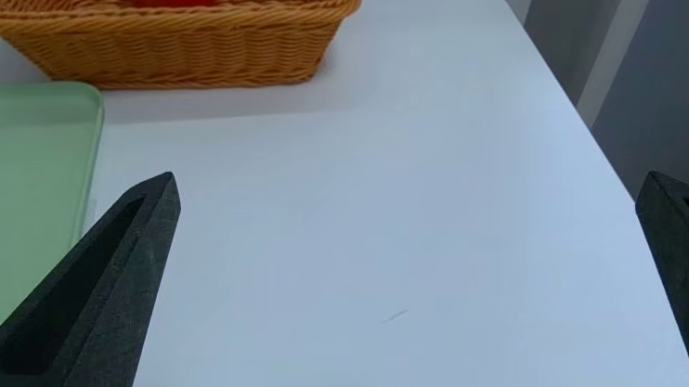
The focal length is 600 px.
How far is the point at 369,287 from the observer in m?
0.389

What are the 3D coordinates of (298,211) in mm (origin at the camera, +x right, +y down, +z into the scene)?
(-33, 13, 433)

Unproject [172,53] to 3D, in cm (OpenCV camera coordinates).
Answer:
(-13.6, -11.1, 48.3)

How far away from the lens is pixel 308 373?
345mm

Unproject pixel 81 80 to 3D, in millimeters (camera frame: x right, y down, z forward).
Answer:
(-217, -93, 504)

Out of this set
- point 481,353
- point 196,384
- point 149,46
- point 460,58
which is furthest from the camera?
point 460,58

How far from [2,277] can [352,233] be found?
22.6 cm

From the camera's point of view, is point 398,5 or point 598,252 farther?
point 398,5

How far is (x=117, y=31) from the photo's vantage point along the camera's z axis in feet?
1.439

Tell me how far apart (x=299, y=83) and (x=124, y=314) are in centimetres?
46.0

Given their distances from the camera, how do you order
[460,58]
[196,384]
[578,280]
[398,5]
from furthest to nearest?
[398,5]
[460,58]
[578,280]
[196,384]

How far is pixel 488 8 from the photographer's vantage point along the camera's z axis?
2.134 feet

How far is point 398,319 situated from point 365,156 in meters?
0.151

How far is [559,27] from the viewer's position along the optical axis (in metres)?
0.779

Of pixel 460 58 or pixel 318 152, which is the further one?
pixel 460 58

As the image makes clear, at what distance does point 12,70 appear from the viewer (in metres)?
0.532

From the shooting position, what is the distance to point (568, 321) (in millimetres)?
377

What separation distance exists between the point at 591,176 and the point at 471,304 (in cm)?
16.9

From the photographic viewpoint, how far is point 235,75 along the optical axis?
51.7cm

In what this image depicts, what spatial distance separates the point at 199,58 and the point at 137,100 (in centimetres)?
6.7

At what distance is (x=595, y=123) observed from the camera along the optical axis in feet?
2.555

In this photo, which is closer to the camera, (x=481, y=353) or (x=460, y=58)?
(x=481, y=353)

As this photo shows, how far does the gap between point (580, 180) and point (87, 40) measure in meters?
0.391
